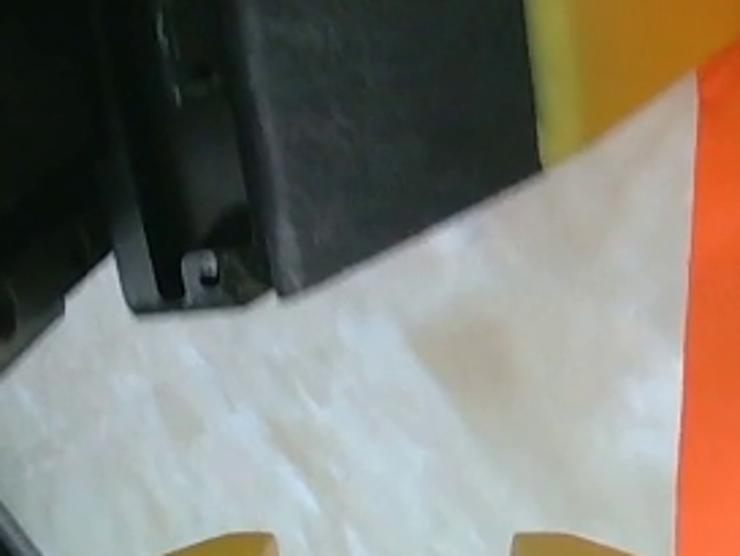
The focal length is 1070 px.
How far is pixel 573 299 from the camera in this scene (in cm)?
16.9

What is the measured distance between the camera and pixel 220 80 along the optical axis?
109mm

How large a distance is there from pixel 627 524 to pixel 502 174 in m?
0.082

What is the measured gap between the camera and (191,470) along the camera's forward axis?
10.97 inches

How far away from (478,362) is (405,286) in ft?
0.069

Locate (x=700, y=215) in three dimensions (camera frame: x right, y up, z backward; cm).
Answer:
(4.6, 0.9, -14.7)

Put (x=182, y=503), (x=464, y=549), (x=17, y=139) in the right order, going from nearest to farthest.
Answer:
(x=17, y=139) → (x=464, y=549) → (x=182, y=503)

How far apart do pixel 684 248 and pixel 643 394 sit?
0.081ft

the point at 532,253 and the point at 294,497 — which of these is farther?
the point at 294,497

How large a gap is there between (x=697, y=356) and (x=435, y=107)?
0.220ft

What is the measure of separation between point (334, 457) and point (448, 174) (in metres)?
0.129

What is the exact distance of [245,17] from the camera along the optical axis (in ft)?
0.340

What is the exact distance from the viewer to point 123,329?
0.292 meters

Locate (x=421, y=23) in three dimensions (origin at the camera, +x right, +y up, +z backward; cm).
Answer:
(0.5, 2.5, -10.3)

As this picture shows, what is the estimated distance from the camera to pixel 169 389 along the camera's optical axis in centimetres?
27.8

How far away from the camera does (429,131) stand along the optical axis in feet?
0.353

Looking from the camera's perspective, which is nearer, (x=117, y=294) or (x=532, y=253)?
(x=532, y=253)

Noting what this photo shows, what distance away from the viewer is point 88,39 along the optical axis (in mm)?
108

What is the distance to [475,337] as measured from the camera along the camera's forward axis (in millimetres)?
187

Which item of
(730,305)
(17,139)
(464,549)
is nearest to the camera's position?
(17,139)

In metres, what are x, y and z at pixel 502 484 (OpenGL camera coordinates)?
(0.023, -0.036, -0.189)

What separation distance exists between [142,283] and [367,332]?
9.1 cm

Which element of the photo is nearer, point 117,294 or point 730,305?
point 730,305
